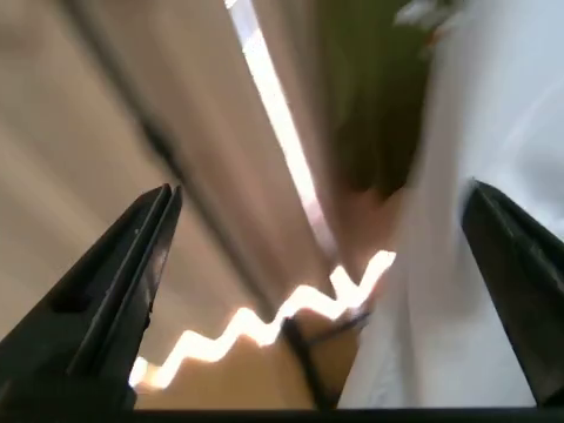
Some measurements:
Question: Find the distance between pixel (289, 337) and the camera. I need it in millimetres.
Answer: 1150 millimetres.

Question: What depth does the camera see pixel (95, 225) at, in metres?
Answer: 0.748 metres.

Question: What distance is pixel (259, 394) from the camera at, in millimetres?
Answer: 1082 millimetres.

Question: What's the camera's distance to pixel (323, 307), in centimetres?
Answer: 116.2 centimetres.

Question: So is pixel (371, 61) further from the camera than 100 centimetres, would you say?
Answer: No.

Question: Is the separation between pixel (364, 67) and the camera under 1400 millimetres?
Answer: Yes.

